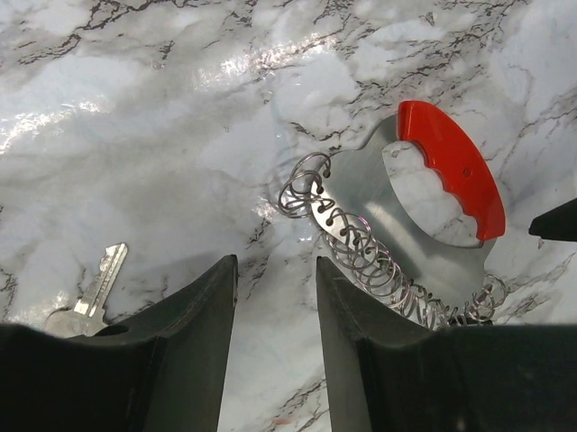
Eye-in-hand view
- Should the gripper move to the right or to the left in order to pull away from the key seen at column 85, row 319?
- right
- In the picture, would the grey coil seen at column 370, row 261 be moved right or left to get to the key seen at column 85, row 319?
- left
